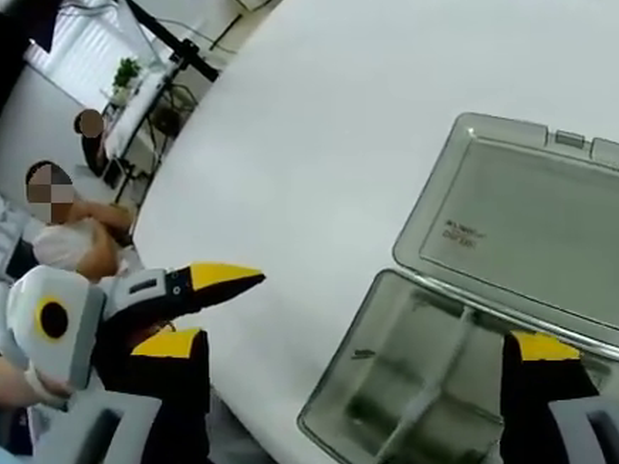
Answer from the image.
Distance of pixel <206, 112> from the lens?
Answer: 57.1 cm
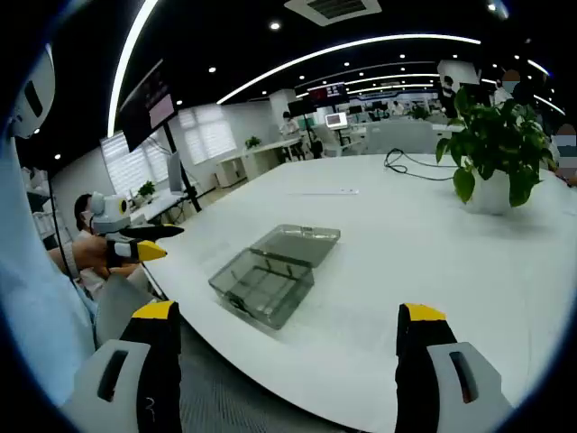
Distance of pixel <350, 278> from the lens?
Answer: 25.7 cm
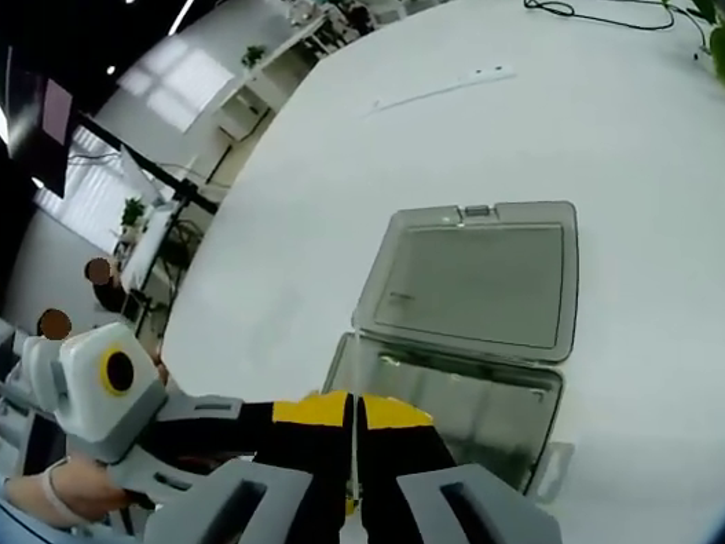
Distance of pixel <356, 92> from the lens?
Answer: 53.7 cm
